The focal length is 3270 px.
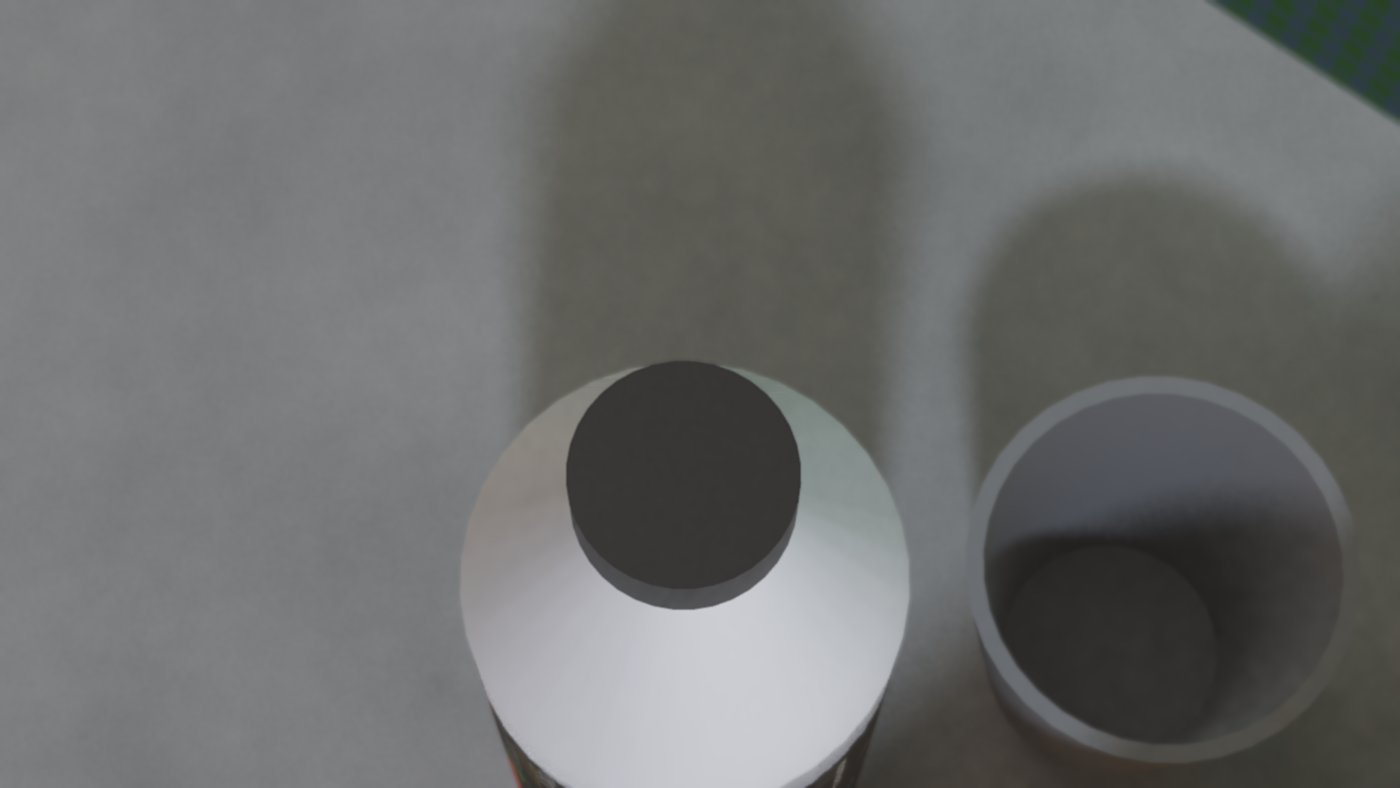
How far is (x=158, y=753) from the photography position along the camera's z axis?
614mm

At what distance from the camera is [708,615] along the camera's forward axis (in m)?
0.435

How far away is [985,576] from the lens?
0.551 m

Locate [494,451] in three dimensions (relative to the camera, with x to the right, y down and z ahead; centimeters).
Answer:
(-4.0, 1.1, 63.0)

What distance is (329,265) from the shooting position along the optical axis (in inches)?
25.20

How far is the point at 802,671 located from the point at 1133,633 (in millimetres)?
176

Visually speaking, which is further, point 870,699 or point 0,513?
point 0,513

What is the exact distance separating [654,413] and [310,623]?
0.715 feet

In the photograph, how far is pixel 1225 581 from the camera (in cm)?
60.4

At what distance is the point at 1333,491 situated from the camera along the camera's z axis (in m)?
0.549

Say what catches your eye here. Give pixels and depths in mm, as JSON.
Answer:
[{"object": "bottle", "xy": [685, 587], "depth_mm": 412}]

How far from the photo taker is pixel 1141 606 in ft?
2.028

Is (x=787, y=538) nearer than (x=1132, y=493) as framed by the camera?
Yes

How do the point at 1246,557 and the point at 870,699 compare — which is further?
the point at 1246,557

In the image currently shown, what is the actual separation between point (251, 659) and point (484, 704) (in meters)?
0.045

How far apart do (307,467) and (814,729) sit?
19.2cm

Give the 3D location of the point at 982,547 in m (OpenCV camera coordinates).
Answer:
(0.047, 0.026, 0.547)

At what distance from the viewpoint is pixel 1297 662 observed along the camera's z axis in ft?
1.827
